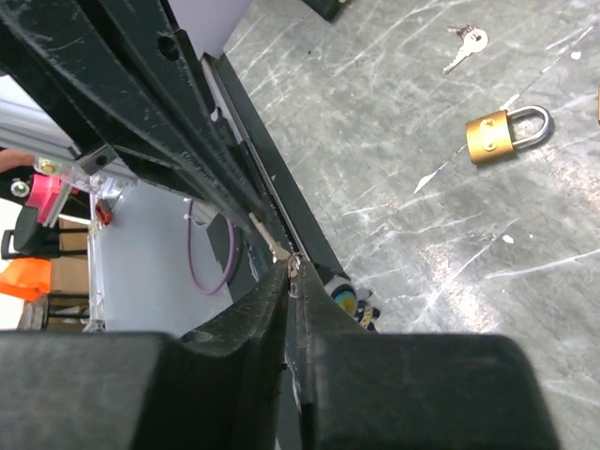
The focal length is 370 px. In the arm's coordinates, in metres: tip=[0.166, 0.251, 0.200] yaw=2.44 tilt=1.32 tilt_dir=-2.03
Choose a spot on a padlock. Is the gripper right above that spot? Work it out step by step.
Padlock: pixel (490, 142)
Where the gripper would land: (474, 309)
Error right in the image ≈ 0.036 m
Error up in the image ≈ 0.122 m
Image right, in the arm's axes = (cos(yaw), sin(yaw)) = (cos(2.44), sin(2.44)) = (-0.764, 0.645)
Image up, in the arm's axes = (-sin(yaw), cos(yaw)) = (-0.645, -0.764)
Move = error right × image right + error up × image up = 0.036 × (-0.764, 0.645) + 0.122 × (-0.645, -0.764) = (-0.106, -0.070) m
Target = tip + move = (0.166, 0.251) + (-0.106, -0.070) = (0.060, 0.181) m
Length of the move = √((-0.106)² + (-0.070)²) = 0.127 m
Lined up (within 0.02 m)? 0.127 ≥ 0.02, so no
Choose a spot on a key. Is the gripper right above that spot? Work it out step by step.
Key: pixel (475, 39)
Where the gripper would land: (474, 309)
Error right in the image ≈ 0.039 m
Error up in the image ≈ 0.232 m
Image right, in the arm's axes = (cos(yaw), sin(yaw)) = (cos(2.44), sin(2.44)) = (-0.764, 0.645)
Image up, in the arm's axes = (-sin(yaw), cos(yaw)) = (-0.645, -0.764)
Move = error right × image right + error up × image up = 0.039 × (-0.764, 0.645) + 0.232 × (-0.645, -0.764) = (-0.179, -0.152) m
Target = tip + move = (0.166, 0.251) + (-0.179, -0.152) = (-0.013, 0.099) m
Length of the move = √((-0.179)² + (-0.152)²) = 0.235 m
Lined up (within 0.02 m)? 0.235 ≥ 0.02, so no
